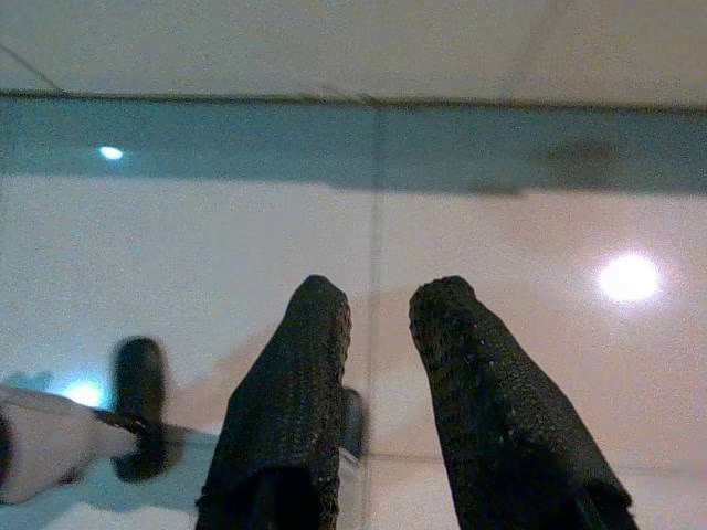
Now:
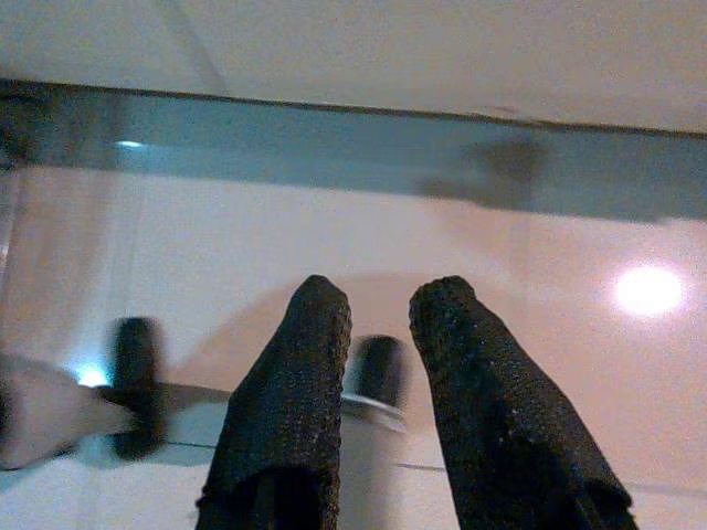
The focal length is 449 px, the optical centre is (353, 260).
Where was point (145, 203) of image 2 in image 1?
[10, 205]
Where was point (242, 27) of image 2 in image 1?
[26, 20]
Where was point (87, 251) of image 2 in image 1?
out of view
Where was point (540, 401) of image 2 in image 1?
on the gripper
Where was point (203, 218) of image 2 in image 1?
[67, 216]
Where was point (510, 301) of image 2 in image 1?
[360, 279]
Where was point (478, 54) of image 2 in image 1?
[261, 34]
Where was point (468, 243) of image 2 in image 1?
[319, 225]
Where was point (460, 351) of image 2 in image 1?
on the gripper
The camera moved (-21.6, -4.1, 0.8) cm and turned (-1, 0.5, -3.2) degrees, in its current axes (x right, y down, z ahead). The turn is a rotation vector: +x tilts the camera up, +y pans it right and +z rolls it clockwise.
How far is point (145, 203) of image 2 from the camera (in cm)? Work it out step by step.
In image 1: (10, 205)
Lens distortion: small
With the camera's turn undone = (10, 205) rotated by (1, -0.5, 3.2) degrees = (7, 177)
Parallax in x = 7 - 145 = -138 px
Pixels from centre = 7 - 353 = -346 px
Depth = (focal length * move right - pixels from centre * move ahead) / parallax = (449 * (-21.6) - (-346) * 0.8) / (-138) = (-9698.4 - (-276.8)) / (-138) = -9421.6 / (-138) = 68.3 cm
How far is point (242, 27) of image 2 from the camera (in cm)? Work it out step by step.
In image 1: (26, 20)
Lens distortion: small
With the camera's turn undone = (26, 20) rotated by (1, -0.5, 3.2) degrees = (31, -10)
Parallax in x = 31 - 242 = -211 px
Pixels from centre = 31 - 353 = -322 px
Depth = (focal length * move right - pixels from centre * move ahead) / parallax = (449 * (-21.6) - (-322) * 0.8) / (-211) = (-9698.4 - (-257.6)) / (-211) = -9440.8 / (-211) = 44.7 cm
